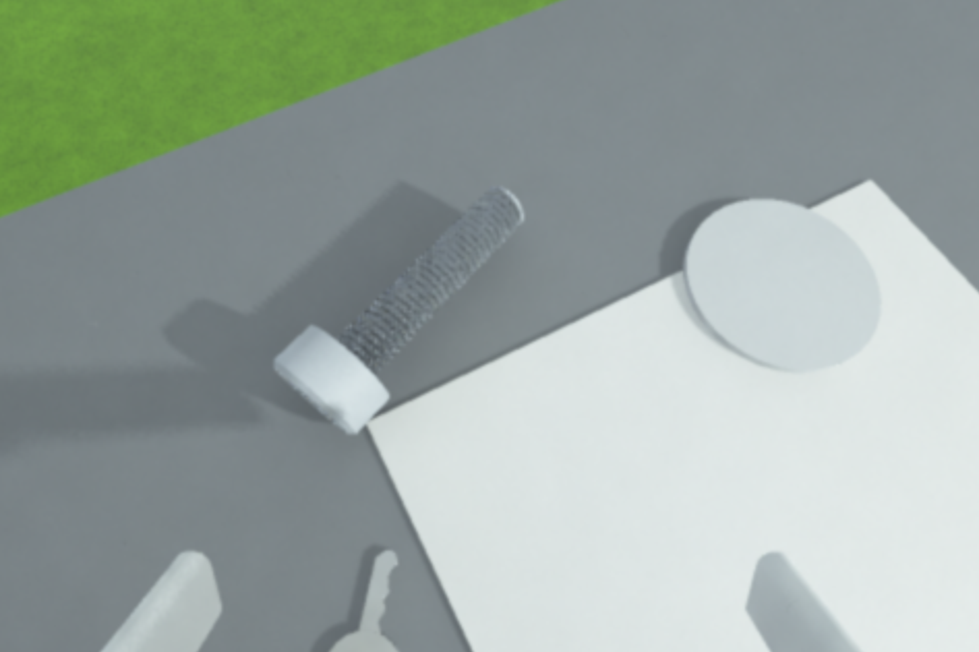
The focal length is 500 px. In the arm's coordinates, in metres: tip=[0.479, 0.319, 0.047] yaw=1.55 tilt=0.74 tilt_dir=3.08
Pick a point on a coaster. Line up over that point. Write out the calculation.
Coaster: pixel (781, 286)
Where the gripper would land if lowered vertically: (476, 572)
Offset right in the image ≈ 0.131 m
Offset up in the image ≈ 0.116 m
Image right, in the arm's axes = (cos(yaw), sin(yaw)) = (cos(1.55), sin(1.55)) = (0.021, 1.000)
Image up, in the arm's axes = (-sin(yaw), cos(yaw)) = (-1.000, 0.021)
Move = offset right * image right + offset up * image up = 0.131 * (0.021, 1.000) + 0.116 * (-1.000, 0.021) = (-0.113, 0.133) m
Goal = tip + move = (0.479, 0.319) + (-0.113, 0.133) = (0.366, 0.452) m
Distance to move = sqrt((-0.113)^2 + 0.133^2) = 0.175 m
Lined up before moving (within 0.02 m)? 0.175 >= 0.02, so no
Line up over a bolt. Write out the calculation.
Bolt: pixel (394, 317)
Where the gripper would land if lowered vertically: (476, 572)
Offset right in the image ≈ -0.031 m
Offset up in the image ≈ 0.086 m
Image right, in the arm's axes = (cos(yaw), sin(yaw)) = (cos(1.55), sin(1.55)) = (0.021, 1.000)
Image up, in the arm's axes = (-sin(yaw), cos(yaw)) = (-1.000, 0.021)
Move = offset right * image right + offset up * image up = -0.031 * (0.021, 1.000) + 0.086 * (-1.000, 0.021) = (-0.087, -0.029) m
Goal = tip + move = (0.479, 0.319) + (-0.087, -0.029) = (0.392, 0.290) m
Distance to move = sqrt((-0.087)^2 + (-0.029)^2) = 0.092 m
Lined up before moving (within 0.02 m)? 0.092 >= 0.02, so no
